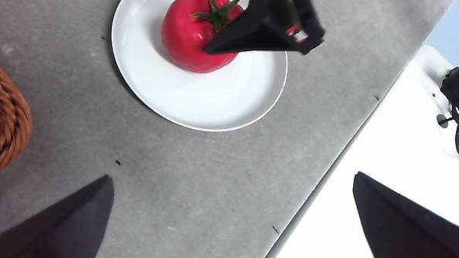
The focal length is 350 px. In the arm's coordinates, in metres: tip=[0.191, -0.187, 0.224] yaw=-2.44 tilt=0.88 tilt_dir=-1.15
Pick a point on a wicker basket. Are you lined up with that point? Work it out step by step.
Wicker basket: at (6, 117)
Going straight down, the gripper lands at: (160, 239)
Error right in the picture ≈ -0.115 m
Error up in the picture ≈ 0.066 m
Picture right, in the arm's axes = (cos(yaw), sin(yaw)) = (cos(-2.44), sin(-2.44)) = (-0.764, -0.645)
Picture up, in the arm's axes = (-sin(yaw), cos(yaw)) = (0.645, -0.764)
Move = error right × picture right + error up × picture up = -0.115 × (-0.764, -0.645) + 0.066 × (0.645, -0.764) = (0.130, 0.024) m
Target = tip + move = (0.191, -0.187) + (0.130, 0.024) = (0.321, -0.163) m
Distance to move = √(0.130² + 0.024²) = 0.132 m
Lined up (within 0.02 m)? 0.132 ≥ 0.02, so no
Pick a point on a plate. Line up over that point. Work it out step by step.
Plate: at (224, 100)
Going straight down, the gripper lands at: (160, 239)
Error right in the picture ≈ 0.051 m
Error up in the picture ≈ 0.135 m
Picture right, in the arm's axes = (cos(yaw), sin(yaw)) = (cos(-2.44), sin(-2.44)) = (-0.764, -0.645)
Picture up, in the arm's axes = (-sin(yaw), cos(yaw)) = (0.645, -0.764)
Move = error right × picture right + error up × picture up = 0.051 × (-0.764, -0.645) + 0.135 × (0.645, -0.764) = (0.048, -0.136) m
Target = tip + move = (0.191, -0.187) + (0.048, -0.136) = (0.239, -0.323) m
Distance to move = √(0.048² + (-0.136)²) = 0.144 m
Already lined up (within 0.02 m)? 0.144 ≥ 0.02, so no
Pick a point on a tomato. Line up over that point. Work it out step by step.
Tomato: at (188, 30)
Going straight down, the gripper lands at: (160, 239)
Error right in the picture ≈ 0.000 m
Error up in the picture ≈ 0.172 m
Picture right, in the arm's axes = (cos(yaw), sin(yaw)) = (cos(-2.44), sin(-2.44)) = (-0.764, -0.645)
Picture up, in the arm's axes = (-sin(yaw), cos(yaw)) = (0.645, -0.764)
Move = error right × picture right + error up × picture up = 0.000 × (-0.764, -0.645) + 0.172 × (0.645, -0.764) = (0.111, -0.131) m
Target = tip + move = (0.191, -0.187) + (0.111, -0.131) = (0.302, -0.318) m
Distance to move = √(0.111² + (-0.131)²) = 0.172 m
Already lined up (within 0.02 m)? 0.172 ≥ 0.02, so no
